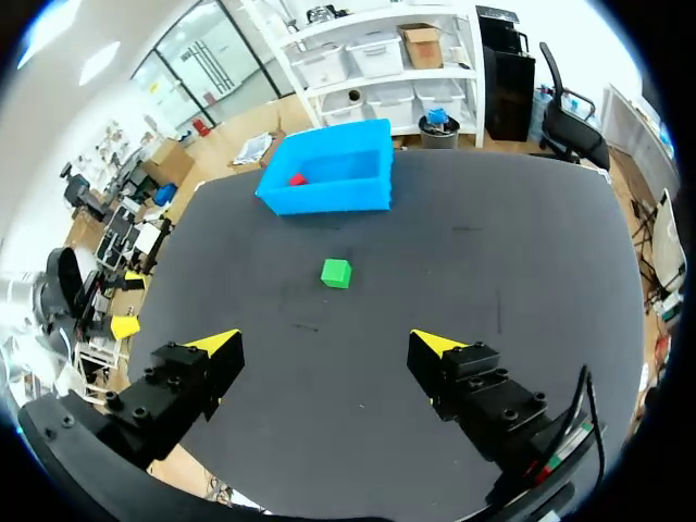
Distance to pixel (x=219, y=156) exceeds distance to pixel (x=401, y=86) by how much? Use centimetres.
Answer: 129.8 cm
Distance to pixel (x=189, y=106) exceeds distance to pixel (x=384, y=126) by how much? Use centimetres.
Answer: 245.5 cm
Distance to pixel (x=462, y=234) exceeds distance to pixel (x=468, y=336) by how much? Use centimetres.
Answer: 6.1 cm
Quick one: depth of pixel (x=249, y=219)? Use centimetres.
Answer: 45.7 cm
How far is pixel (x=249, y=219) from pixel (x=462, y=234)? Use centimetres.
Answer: 39.9 cm
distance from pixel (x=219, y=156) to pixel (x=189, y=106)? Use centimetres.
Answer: 180.0 cm
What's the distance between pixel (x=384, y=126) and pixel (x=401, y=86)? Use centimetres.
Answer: 121.4 cm
